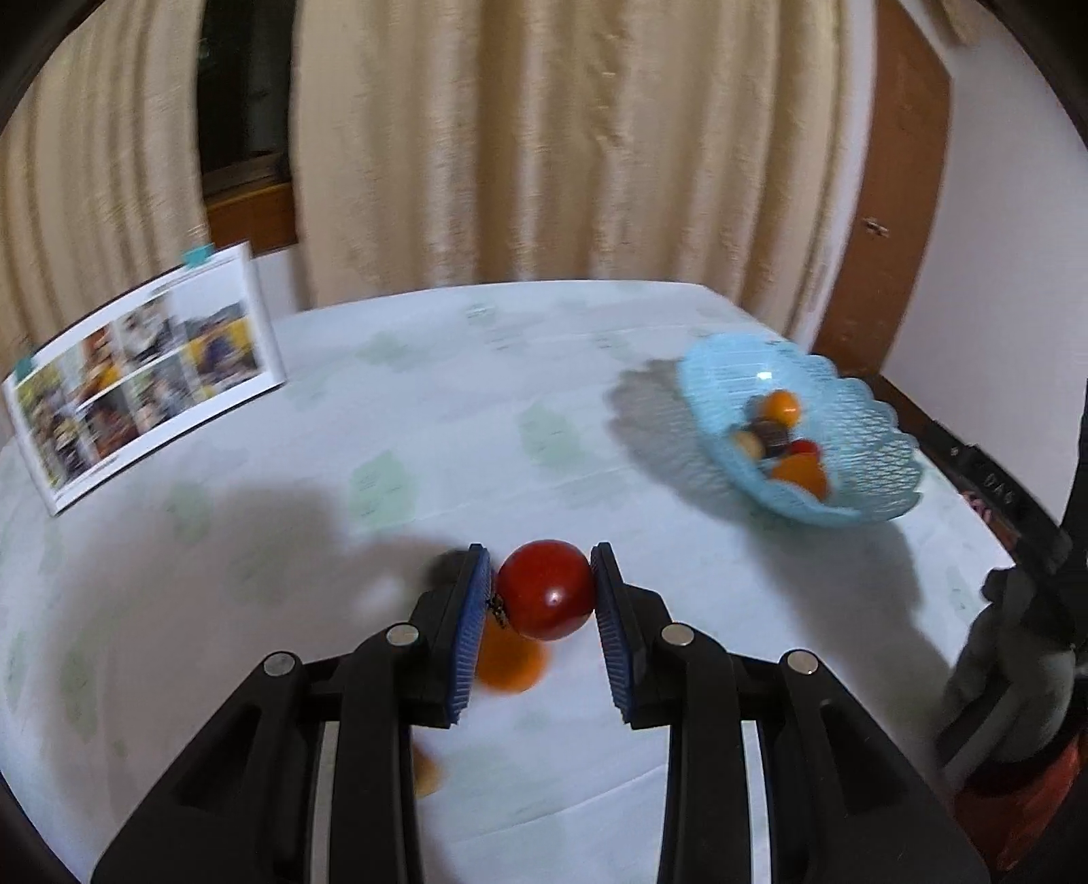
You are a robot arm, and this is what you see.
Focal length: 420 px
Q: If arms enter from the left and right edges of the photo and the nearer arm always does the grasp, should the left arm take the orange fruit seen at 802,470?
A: No.
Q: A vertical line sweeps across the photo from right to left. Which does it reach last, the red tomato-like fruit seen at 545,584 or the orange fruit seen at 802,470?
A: The red tomato-like fruit.
